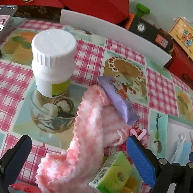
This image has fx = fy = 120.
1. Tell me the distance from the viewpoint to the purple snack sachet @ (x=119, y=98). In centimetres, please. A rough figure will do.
about 19 cm
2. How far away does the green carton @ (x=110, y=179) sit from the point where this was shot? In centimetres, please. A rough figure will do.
about 12 cm
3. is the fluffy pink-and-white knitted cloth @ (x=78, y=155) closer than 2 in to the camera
nope
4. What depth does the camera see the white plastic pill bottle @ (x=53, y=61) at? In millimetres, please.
about 109 mm
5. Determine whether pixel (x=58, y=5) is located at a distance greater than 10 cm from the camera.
yep
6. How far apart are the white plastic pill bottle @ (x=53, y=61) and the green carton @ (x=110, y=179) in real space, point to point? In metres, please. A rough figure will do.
about 0.15 m
